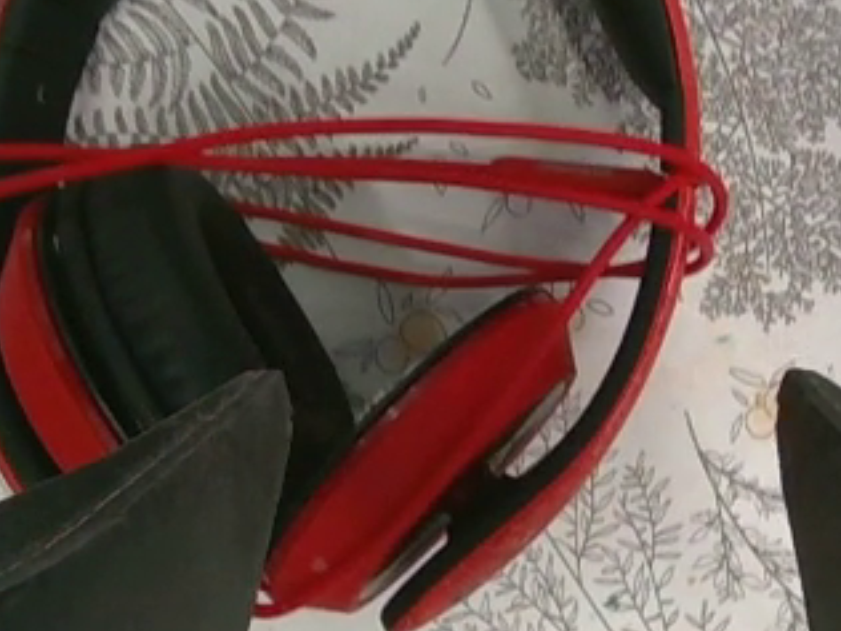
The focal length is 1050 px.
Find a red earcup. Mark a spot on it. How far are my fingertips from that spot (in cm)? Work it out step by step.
Where the fingertips would meet: pixel (528, 396), depth ≈ 14.9 cm
Red earcup: pixel (499, 376), depth ≈ 20.9 cm
Ahead = object depth - fingertip depth = 20.9 - 14.9 = 6.0 cm
Right of the fingertips ≈ -0.7 cm
Down from the fingertips ≈ 0.4 cm
Straight-line distance = √(ahead² + right² + down²) = √(6.0² + (-0.7)² + 0.4²) = 6.1 cm
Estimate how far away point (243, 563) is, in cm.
12.9
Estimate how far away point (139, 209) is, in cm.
19.3
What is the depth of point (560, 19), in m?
0.261
